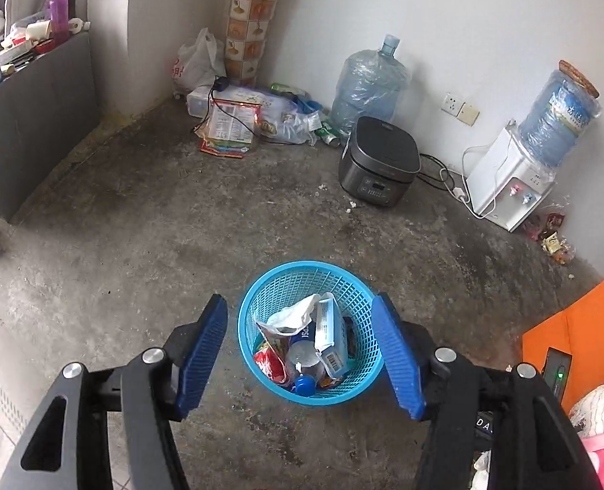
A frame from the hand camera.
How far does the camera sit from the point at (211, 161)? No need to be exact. about 91 cm
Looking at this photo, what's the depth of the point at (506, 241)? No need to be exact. about 110 cm
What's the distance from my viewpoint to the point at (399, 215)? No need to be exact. about 98 cm
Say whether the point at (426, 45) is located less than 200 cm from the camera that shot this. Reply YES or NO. YES
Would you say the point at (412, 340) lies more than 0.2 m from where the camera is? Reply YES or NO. NO
